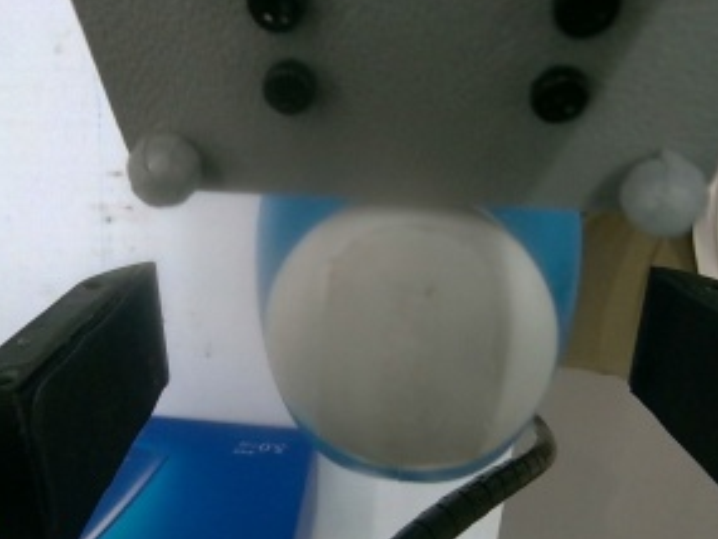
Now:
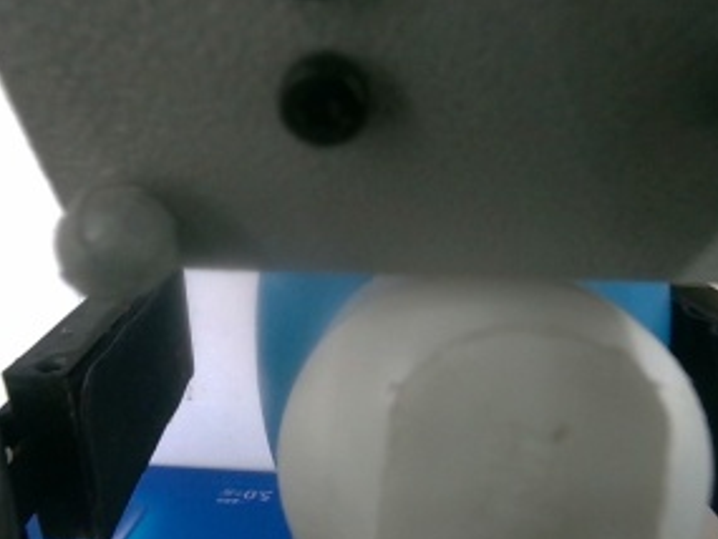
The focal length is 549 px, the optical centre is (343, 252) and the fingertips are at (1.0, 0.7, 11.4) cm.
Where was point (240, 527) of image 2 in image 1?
[255, 476]
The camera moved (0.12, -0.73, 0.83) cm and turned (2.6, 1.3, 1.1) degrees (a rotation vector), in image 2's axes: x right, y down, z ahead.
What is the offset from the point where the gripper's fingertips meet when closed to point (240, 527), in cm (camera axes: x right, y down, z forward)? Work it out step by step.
Same point in image 1: (255, 476)
Lens distortion: small
With the camera's turn undone = (255, 476) rotated by (-2.6, -1.3, -1.1) degrees = (245, 508)
Parallax in y = 508 - 527 = -19 px
Pixels from centre = 508 - 252 = 256 px
Depth = (focal length * move down - pixels from centre * move ahead) / parallax = (549 * (-0.73) - 256 * 0.83) / (-19) = (-400.77 - 212.48) / (-19) = -613.25 / (-19) = 32.3 cm
Right of the camera = (x - centre x) * depth / focal length = (240 - 343) * 32.3 / 549 = -6.1 cm
Down from the camera = (y - centre y) * depth / focal length = (527 - 252) * 32.3 / 549 = 16.2 cm
Offset = (right, down, depth) - fingertips = (-6.1, 16.2, 32.3) - (1.0, 0.7, 11.4) = (-7.1, 15.5, 20.9) cm
Would closing now pinch that exact spot? no
